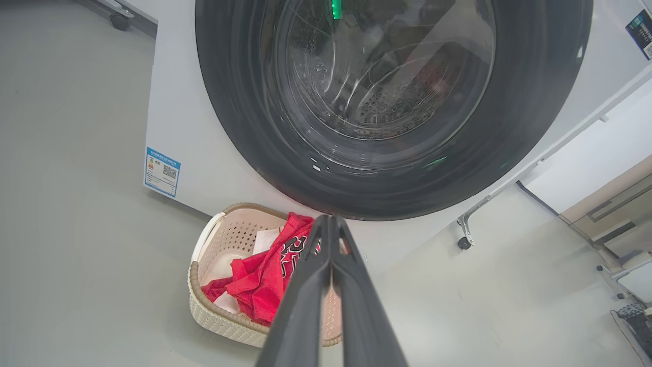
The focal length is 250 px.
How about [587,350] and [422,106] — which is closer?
[422,106]

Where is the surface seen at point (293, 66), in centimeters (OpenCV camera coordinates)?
(-5.0, -17.0, 36.7)

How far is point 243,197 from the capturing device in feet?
1.622

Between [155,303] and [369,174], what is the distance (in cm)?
42.0

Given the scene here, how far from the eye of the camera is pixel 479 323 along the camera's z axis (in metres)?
0.826

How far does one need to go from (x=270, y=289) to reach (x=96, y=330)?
262 millimetres

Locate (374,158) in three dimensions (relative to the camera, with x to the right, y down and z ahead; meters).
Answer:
(0.080, -0.036, 0.427)

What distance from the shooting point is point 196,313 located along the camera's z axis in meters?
0.330

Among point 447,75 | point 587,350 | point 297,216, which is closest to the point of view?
point 447,75

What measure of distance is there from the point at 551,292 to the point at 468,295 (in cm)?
84.8

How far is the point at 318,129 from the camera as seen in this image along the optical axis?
1.386ft

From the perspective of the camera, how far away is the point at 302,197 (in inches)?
16.72

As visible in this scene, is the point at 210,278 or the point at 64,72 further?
the point at 64,72

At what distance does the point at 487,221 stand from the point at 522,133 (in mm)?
1444

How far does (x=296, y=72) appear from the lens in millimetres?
374

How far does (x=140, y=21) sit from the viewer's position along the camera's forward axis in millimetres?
891

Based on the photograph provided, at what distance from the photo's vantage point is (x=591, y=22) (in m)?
0.238

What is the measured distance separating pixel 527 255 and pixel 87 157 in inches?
81.98

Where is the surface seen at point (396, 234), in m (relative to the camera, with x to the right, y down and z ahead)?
(0.141, 0.112, 0.510)

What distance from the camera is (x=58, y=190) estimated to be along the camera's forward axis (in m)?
0.440

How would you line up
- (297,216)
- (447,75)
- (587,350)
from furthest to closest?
(587,350)
(297,216)
(447,75)

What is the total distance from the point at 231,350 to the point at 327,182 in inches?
13.18
